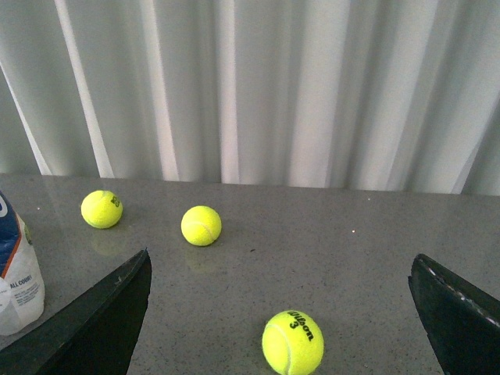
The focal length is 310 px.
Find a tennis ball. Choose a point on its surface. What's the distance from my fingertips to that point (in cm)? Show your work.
Where the fingertips would meet: pixel (274, 261), depth ≈ 10.0 cm
Tennis ball: pixel (292, 341), depth ≈ 31.8 cm
Forward = object depth - fingertip depth = 31.8 - 10.0 = 21.8 cm
Right of the fingertips ≈ 3.6 cm
Down from the fingertips ≈ 13.2 cm
Straight-line distance = √(forward² + right² + down²) = √(21.8² + 3.6² + 13.2²) = 25.7 cm
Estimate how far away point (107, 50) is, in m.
0.615
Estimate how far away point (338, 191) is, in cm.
71.3
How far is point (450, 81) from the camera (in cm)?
61.4
